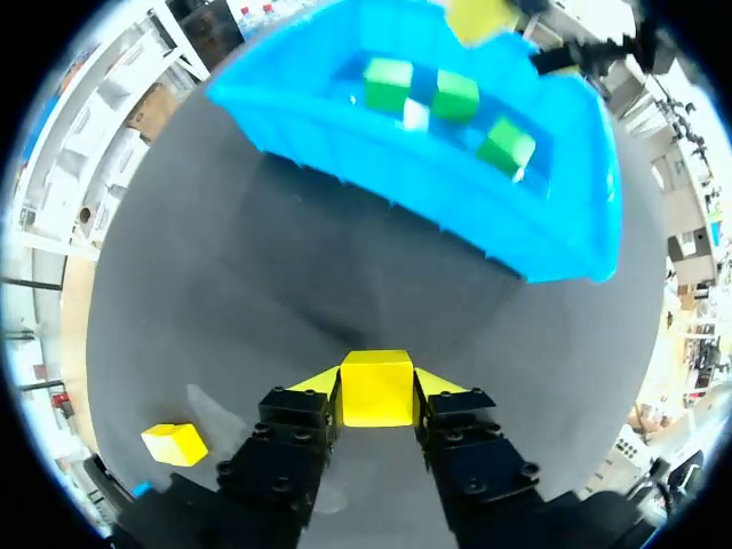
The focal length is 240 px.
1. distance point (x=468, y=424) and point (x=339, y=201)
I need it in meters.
0.141
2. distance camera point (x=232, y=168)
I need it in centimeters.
15.0
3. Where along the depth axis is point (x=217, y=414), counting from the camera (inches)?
5.3
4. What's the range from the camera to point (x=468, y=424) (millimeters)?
68
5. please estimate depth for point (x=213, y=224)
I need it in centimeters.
14.6
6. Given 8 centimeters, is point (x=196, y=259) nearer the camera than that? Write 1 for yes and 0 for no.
0
